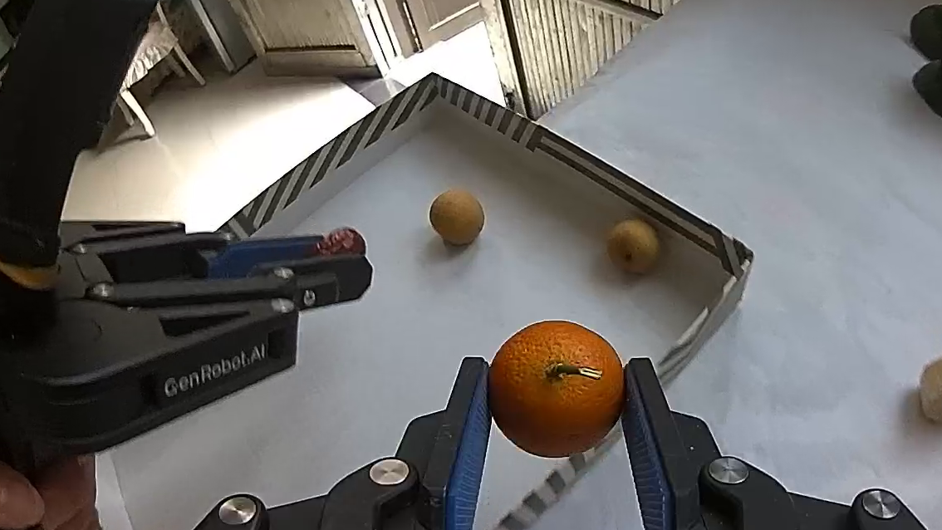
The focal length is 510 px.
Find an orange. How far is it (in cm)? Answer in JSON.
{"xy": [553, 383], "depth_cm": 10.6}
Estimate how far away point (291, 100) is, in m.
1.894
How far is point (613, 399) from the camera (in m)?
0.109
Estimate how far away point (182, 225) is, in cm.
16.7
